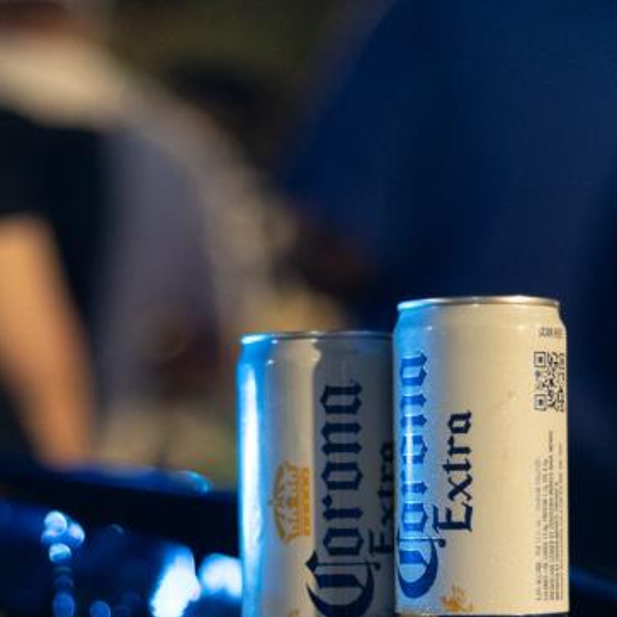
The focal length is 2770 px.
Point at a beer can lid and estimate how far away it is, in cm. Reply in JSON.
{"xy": [481, 301], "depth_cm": 100.4}
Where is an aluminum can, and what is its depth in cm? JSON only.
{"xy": [483, 492], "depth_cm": 101.4}
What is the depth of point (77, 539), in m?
1.276
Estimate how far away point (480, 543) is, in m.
1.014
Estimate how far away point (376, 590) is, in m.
1.059
